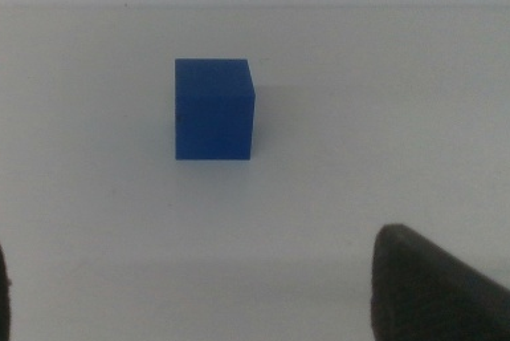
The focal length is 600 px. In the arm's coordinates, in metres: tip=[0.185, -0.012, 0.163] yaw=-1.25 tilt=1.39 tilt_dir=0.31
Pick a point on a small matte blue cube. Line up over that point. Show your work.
Small matte blue cube: at (216, 93)
Going straight down, the gripper lands: below the image
Offset right in the image ~ 0.027 m
Offset up in the image ~ 0.240 m
Image right, in the arm's axes = (cos(yaw), sin(yaw)) = (cos(-1.25), sin(-1.25)) = (0.315, -0.949)
Image up, in the arm's axes = (-sin(yaw), cos(yaw)) = (0.949, 0.315)
Move = offset right * image right + offset up * image up = 0.027 * (0.315, -0.949) + 0.240 * (0.949, 0.315) = (0.236, 0.050) m
New position = tip + move = (0.185, -0.012) + (0.236, 0.050) = (0.421, 0.038) m
Distance to move = sqrt(0.236**2 + 0.050**2) = 0.241 m
Lined up before the move (within 0.02 m)? 0.241 >= 0.02, so no
